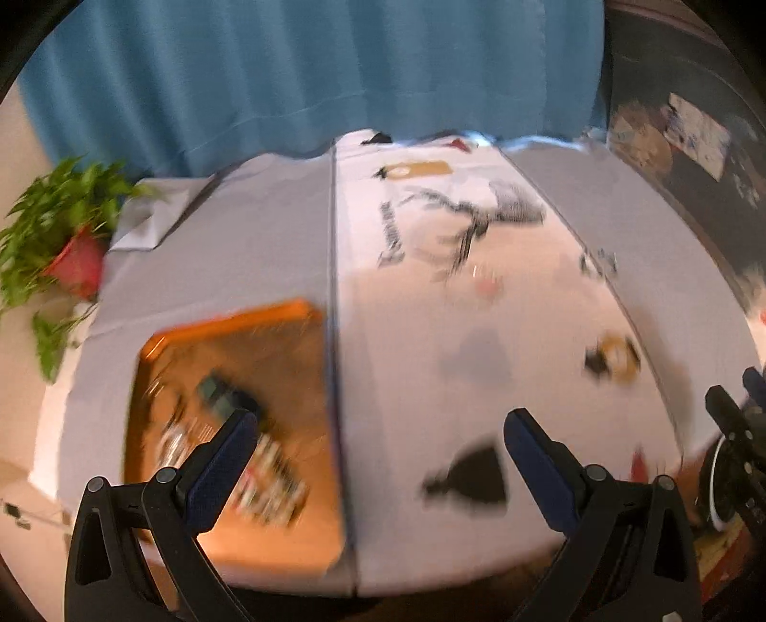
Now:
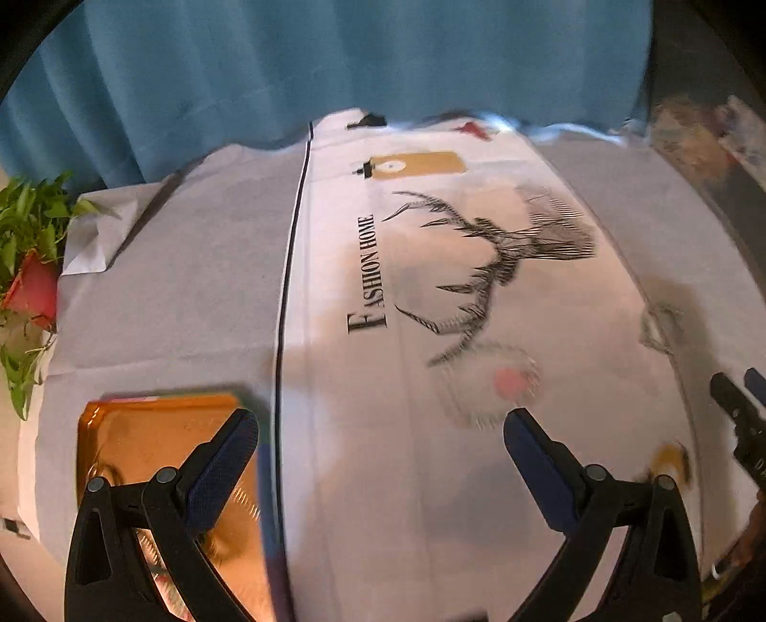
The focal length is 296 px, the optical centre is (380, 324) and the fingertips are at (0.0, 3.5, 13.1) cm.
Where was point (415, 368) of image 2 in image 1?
[423, 283]
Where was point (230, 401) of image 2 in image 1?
[299, 305]
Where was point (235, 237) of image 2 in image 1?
[285, 216]
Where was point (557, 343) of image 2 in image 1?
[515, 269]
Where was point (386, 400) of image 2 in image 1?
[407, 299]
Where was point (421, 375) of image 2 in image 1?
[427, 286]
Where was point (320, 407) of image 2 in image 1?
[365, 307]
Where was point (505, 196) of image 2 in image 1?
[480, 188]
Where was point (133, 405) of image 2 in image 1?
[201, 328]
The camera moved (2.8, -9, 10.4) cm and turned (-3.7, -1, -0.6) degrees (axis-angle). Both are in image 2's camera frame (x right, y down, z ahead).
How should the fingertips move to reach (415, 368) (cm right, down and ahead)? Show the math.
Match in image 1: (423, 283)
Lens distortion: small
Corrected for the turn = (423, 283) rotated by (3.7, 1, 0.6) degrees = (429, 264)
Disparity in y = 264 - 368 = -104 px
Pixels from centre = 264 - 324 = -60 px
Depth = (focal length × move down - pixels from centre × move ahead) / disparity = (296 × (-9) - (-60) × 10.4) / (-104) = (-2664 - (-624)) / (-104) = -2040 / (-104) = 19.6 cm
Right of the camera = (x - centre x) × depth / focal length = (415 - 380) × 19.6 / 296 = 2.3 cm
Down from the camera = (y - centre y) × depth / focal length = (368 - 324) × 19.6 / 296 = 2.9 cm
From the fingertips = (right, down, depth) - fingertips = (2.3, 2.9, 19.6) - (0.0, 3.5, 13.1) = (2.3, -0.6, 6.5) cm
Between the fingers? no
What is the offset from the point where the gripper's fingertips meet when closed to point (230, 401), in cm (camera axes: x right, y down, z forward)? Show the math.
Match in image 1: (299, 305)
Lens distortion: too large to triangulate
Depth ≈ 17.9 cm
Right of the camera ≈ -10.3 cm
Down from the camera ≈ 5.2 cm
From the fingertips = (right, down, depth) - fingertips = (-10.3, 5.2, 17.9) - (0.0, 3.5, 13.1) = (-10.3, 1.7, 4.8) cm
Between the fingers? no
